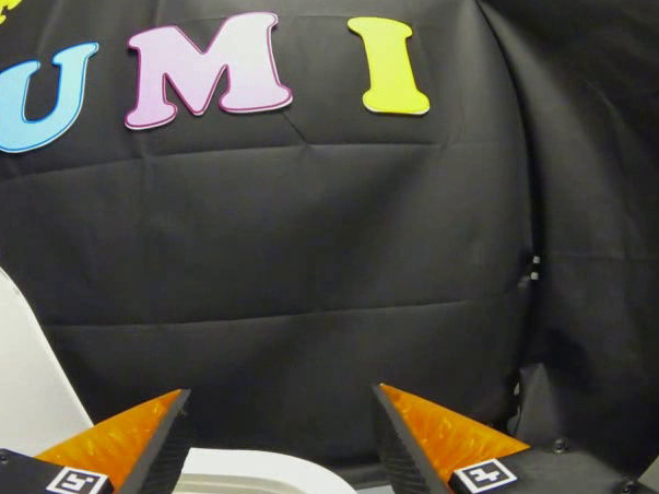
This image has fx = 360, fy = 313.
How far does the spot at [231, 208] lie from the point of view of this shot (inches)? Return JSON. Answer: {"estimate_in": 26.4}
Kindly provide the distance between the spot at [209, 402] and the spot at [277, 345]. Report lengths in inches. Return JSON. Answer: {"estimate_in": 8.5}
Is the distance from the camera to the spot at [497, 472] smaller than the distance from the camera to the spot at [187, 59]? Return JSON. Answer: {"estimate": true}
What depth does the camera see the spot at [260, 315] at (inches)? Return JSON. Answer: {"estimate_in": 27.1}
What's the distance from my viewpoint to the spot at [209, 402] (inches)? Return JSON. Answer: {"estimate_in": 26.5}
